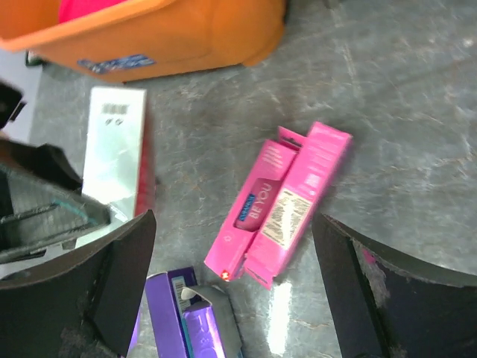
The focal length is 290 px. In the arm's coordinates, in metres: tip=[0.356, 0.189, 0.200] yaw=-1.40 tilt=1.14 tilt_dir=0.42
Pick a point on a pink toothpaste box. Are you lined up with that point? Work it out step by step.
Pink toothpaste box: at (305, 184)
Where the gripper would land if it went straight down: (320, 230)
Error right in the picture: about -0.004 m
Error up in the picture: about 0.044 m
Picture right, in the arm's axes = (cos(yaw), sin(yaw)) = (cos(-1.40), sin(-1.40)) = (0.170, -0.985)
Picture up, in the arm's axes = (-sin(yaw), cos(yaw)) = (0.985, 0.170)
Move = error right * picture right + error up * picture up = -0.004 * (0.170, -0.985) + 0.044 * (0.985, 0.170) = (0.043, 0.011) m
Goal = tip + move = (0.356, 0.189) + (0.043, 0.011) = (0.399, 0.200) m
Distance to move = sqrt(0.043^2 + 0.011^2) = 0.044 m
Lined up (within 0.02 m)? 0.044 >= 0.02, so no
